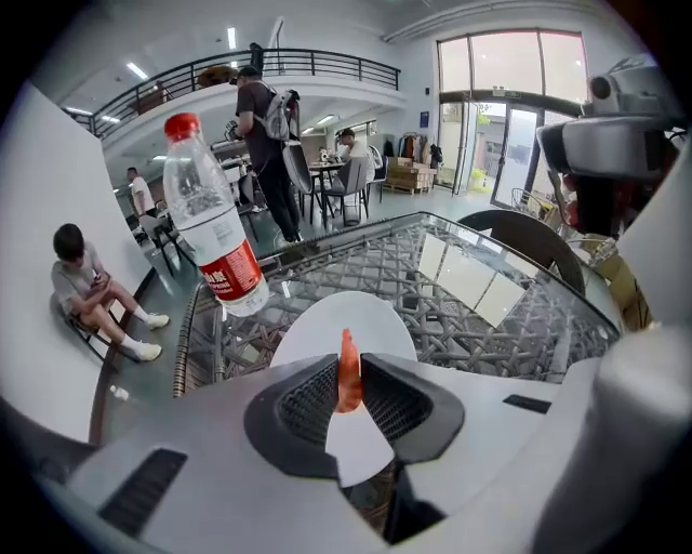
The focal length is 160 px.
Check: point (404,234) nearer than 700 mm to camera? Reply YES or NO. YES
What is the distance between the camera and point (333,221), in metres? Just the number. 2.047
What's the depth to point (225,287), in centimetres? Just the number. 15.2
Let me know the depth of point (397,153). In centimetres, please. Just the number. 410.5
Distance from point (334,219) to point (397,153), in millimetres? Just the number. 3927
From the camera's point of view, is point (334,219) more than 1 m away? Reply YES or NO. YES
